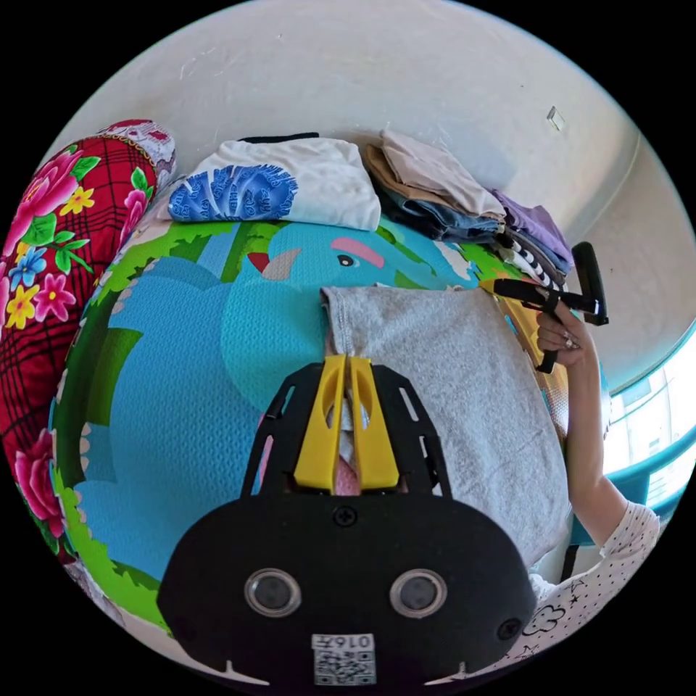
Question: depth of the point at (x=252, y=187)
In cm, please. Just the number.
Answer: 23.3

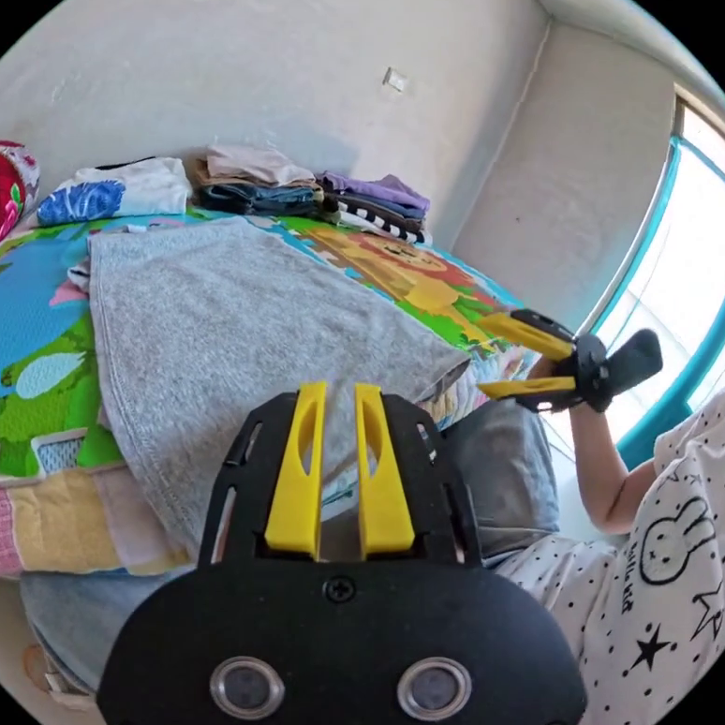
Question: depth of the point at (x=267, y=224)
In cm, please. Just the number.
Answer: 55.3

